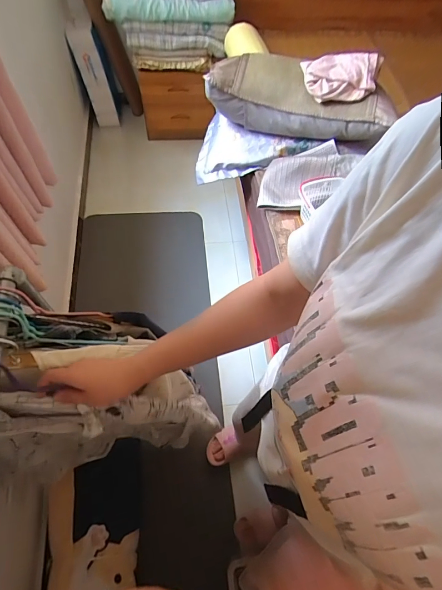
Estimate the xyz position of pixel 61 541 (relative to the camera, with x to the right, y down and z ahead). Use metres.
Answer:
(-0.449, 0.694, 0.979)

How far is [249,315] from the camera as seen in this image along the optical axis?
47.4 centimetres

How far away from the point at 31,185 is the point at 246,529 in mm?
1182

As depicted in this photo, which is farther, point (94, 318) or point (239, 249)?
point (239, 249)

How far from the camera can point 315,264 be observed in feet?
1.208

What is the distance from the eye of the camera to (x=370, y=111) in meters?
1.114

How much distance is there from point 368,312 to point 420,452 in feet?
0.327

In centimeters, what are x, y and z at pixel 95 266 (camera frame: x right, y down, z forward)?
(-62.7, -14.3, 174.4)

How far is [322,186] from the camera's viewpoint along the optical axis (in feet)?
3.745

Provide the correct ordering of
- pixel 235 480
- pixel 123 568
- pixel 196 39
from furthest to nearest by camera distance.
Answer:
pixel 196 39 → pixel 235 480 → pixel 123 568

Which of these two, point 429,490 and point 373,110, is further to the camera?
point 373,110

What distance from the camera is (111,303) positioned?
71.02 inches

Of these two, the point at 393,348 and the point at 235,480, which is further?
the point at 235,480

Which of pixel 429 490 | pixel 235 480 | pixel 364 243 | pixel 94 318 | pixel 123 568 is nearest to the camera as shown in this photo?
pixel 429 490

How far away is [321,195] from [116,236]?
1.054 meters

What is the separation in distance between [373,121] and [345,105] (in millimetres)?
105

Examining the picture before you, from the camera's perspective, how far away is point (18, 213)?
682 mm

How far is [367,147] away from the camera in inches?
48.02

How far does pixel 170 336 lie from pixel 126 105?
1.970 meters

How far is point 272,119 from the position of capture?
1.194 meters

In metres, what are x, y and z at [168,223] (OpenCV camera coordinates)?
(-0.269, -0.369, 1.787)

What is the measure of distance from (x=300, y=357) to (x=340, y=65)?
1.198 m

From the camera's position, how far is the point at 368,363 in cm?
26.6
